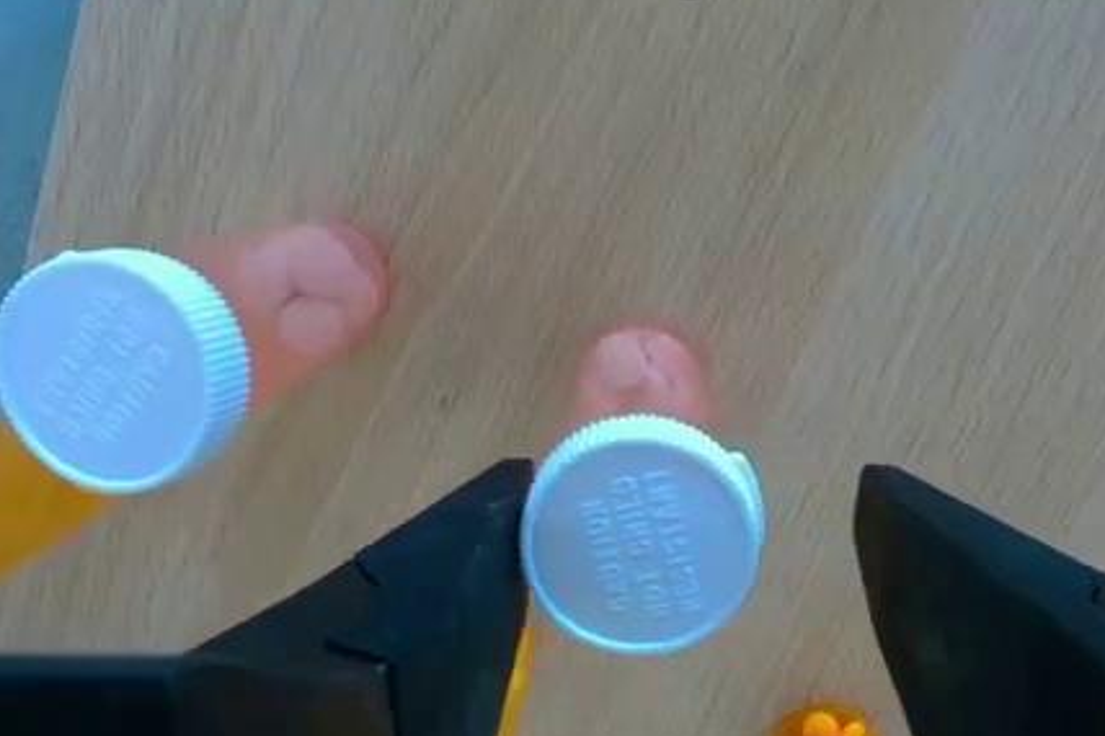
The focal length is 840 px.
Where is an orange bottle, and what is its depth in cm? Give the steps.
Position in the image: (148, 344)
Edges: (1, 313), (115, 500)
Apparent size = √((115 − 1)² + (500 − 313)²) = 219 px
Physical size ≈ 2.4 cm
Depth = focal length × physical size ÷ apparent size = 840 × 2.4 ÷ 219 = 9.2 cm
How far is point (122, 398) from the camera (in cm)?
9.4
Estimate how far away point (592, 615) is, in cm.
9.3
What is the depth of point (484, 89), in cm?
14.0
